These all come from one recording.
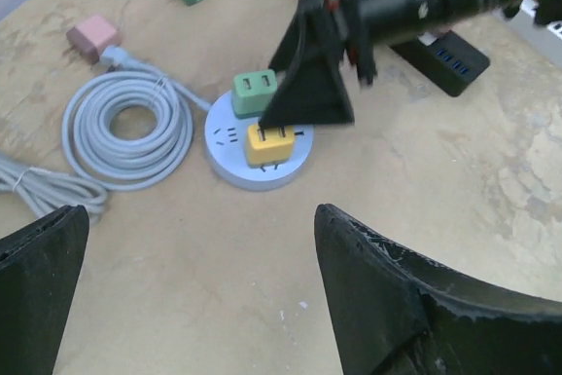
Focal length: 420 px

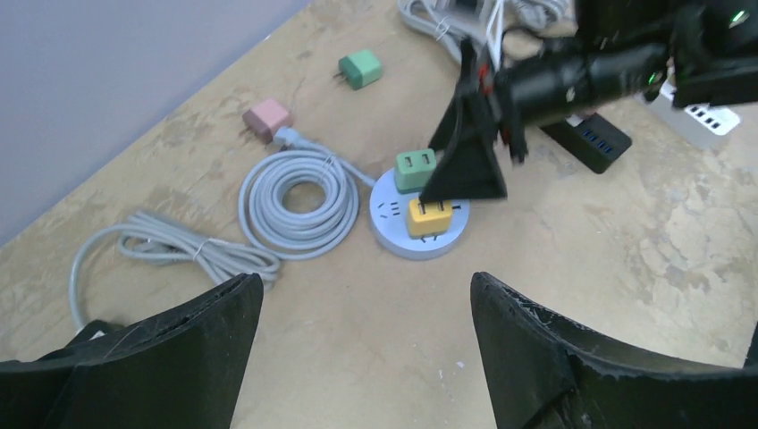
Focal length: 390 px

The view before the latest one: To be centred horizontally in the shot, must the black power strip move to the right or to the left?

left

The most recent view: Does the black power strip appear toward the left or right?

right

